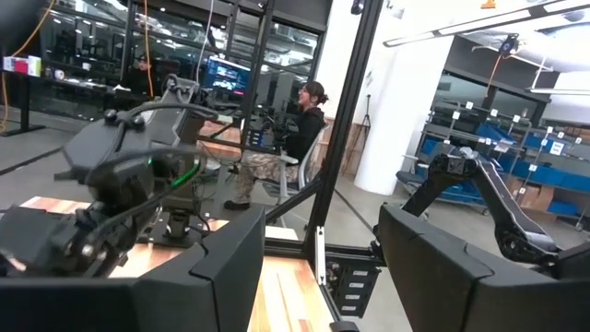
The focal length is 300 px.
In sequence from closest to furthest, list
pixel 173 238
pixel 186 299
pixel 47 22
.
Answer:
pixel 186 299 → pixel 173 238 → pixel 47 22

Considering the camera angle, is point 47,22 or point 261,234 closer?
point 261,234

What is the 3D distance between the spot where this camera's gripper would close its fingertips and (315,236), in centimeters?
76.9

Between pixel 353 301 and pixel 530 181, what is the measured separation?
436.7 centimetres

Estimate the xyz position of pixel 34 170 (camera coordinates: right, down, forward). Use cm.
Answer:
(-245.6, 1.2, 275.9)

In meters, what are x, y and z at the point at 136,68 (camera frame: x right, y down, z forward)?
(-1.941, -1.212, 3.587)

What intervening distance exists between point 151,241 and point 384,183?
11.562 ft

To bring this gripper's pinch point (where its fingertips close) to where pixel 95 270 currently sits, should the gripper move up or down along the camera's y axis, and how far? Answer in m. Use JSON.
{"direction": "down", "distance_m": 0.076}

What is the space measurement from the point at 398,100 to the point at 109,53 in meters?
3.551

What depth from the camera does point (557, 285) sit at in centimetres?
4.2

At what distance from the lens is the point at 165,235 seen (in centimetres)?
77.9

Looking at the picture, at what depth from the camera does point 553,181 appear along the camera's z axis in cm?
407.0

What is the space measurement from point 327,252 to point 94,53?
13.202 feet

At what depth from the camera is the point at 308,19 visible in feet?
11.844

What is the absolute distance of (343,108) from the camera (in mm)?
719

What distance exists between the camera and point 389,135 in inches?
146.83

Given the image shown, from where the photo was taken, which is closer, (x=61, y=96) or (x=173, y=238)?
(x=173, y=238)

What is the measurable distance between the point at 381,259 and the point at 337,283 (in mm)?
155

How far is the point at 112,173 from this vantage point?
10.31 inches

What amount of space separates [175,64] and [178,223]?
3325 millimetres

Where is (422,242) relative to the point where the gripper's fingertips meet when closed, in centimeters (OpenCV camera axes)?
(2.2, 0.0, -3.3)

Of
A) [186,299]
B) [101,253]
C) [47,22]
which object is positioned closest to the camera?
[186,299]

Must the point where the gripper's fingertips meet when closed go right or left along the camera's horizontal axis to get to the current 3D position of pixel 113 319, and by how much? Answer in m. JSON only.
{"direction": "left", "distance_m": 0.033}

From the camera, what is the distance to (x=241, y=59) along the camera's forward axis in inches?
127.97

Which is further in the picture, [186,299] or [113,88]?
[113,88]

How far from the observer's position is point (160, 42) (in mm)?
3523

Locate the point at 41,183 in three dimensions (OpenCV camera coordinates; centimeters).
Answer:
(-219.9, 13.1, 254.2)
